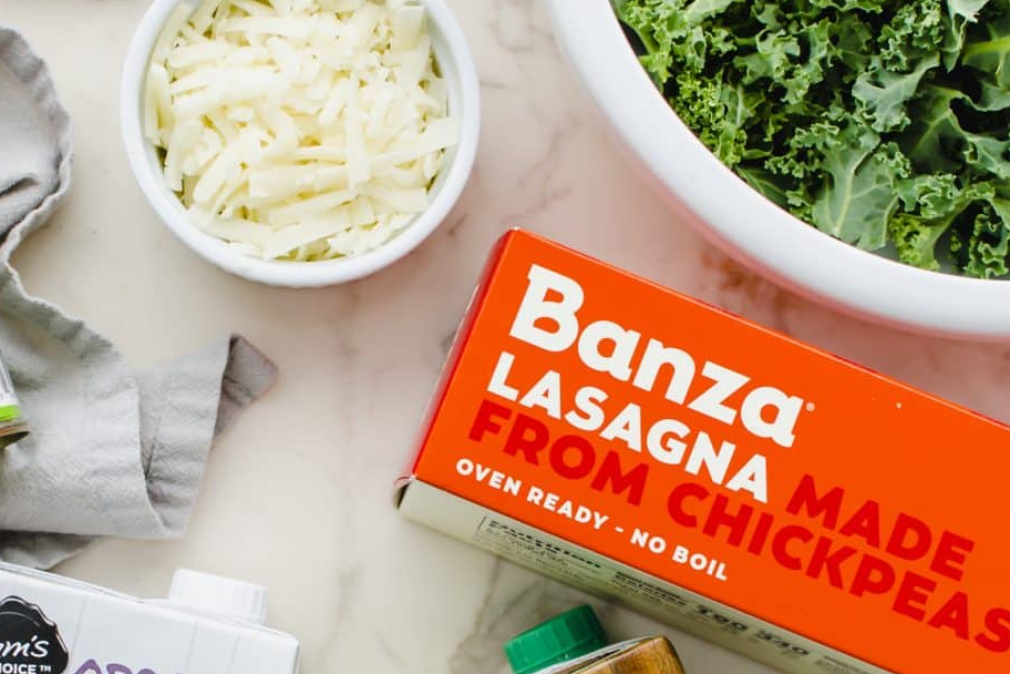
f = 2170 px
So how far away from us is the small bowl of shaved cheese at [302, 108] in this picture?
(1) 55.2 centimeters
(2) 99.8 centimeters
1
